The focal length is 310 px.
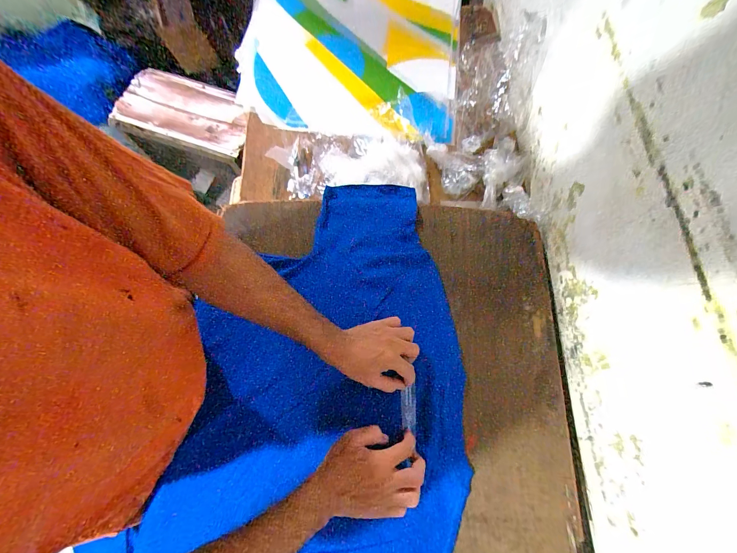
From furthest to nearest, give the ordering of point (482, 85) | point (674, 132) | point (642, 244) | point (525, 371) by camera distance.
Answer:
1. point (482, 85)
2. point (525, 371)
3. point (642, 244)
4. point (674, 132)

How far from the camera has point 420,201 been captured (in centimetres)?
64.4

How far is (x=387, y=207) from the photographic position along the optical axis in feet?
1.97

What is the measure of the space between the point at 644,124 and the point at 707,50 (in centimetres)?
7.9

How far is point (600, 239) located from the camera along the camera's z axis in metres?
0.46

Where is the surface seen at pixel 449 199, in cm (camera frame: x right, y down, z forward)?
(17.0, -16.1, 65.4)

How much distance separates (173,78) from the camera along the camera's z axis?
3.434 feet

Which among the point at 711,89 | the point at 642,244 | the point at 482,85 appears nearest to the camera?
the point at 711,89

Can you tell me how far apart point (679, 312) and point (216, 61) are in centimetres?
164.0

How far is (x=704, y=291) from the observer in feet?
1.02

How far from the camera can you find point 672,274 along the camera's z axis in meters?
0.35

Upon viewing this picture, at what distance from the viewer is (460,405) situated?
0.51m

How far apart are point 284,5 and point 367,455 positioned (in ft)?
3.32

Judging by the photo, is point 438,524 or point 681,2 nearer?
point 681,2

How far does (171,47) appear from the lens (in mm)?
1300

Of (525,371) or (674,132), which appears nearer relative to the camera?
(674,132)

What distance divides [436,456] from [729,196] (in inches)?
17.97

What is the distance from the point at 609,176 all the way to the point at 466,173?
264mm

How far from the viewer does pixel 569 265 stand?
1.738 ft

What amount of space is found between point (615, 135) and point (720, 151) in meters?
0.15

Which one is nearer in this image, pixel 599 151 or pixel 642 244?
pixel 642 244

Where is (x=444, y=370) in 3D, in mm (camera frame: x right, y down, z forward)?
(127, 156, 520)

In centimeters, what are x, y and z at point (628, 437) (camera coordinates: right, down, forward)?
(34.1, 21.1, 41.0)
